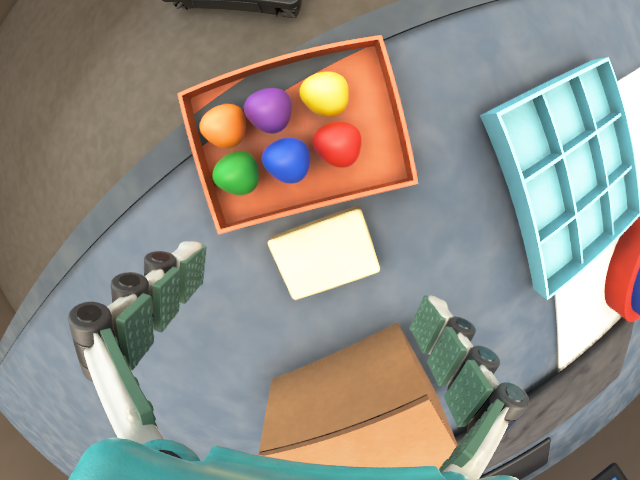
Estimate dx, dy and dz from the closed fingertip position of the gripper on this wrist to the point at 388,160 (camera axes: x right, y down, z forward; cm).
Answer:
(5.4, -8.5, 5.9)

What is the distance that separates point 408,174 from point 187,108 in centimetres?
17.0

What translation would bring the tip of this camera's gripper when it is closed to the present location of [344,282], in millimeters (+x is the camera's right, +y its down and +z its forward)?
(22, 7, 77)

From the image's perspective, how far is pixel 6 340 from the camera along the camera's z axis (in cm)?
27.9

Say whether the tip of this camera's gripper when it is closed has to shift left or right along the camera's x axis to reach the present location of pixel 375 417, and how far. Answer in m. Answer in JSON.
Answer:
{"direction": "right", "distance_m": 0.041}

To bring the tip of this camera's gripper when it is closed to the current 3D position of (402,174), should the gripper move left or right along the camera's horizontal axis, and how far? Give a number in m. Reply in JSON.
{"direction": "right", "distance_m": 0.065}

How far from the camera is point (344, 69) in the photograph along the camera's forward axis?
0.608 ft

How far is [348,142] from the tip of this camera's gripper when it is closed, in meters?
0.094

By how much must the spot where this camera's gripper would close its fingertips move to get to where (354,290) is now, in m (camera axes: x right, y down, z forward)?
(0.032, 0.016, 0.095)

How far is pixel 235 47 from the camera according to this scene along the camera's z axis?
0.801 meters

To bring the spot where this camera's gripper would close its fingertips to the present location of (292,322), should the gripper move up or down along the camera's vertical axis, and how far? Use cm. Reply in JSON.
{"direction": "down", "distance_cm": 4.7}

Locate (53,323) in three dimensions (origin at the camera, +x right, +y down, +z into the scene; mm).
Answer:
(-356, 111, 262)

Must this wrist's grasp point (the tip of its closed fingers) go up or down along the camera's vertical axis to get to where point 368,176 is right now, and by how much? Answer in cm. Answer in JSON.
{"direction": "up", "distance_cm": 7.3}

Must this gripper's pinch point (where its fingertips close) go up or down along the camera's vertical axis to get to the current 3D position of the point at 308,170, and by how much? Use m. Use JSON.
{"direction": "up", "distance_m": 0.077}

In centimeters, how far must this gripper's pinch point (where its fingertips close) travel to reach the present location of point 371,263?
8.4

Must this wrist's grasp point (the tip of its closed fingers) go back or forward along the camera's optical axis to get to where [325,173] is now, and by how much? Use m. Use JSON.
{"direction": "forward", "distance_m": 0.062}

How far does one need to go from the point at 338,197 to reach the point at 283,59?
0.105 metres

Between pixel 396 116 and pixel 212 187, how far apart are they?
14.5 cm

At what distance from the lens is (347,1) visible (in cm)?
75.2

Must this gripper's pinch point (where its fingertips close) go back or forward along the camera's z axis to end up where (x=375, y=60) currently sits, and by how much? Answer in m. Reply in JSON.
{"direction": "forward", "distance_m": 0.035}
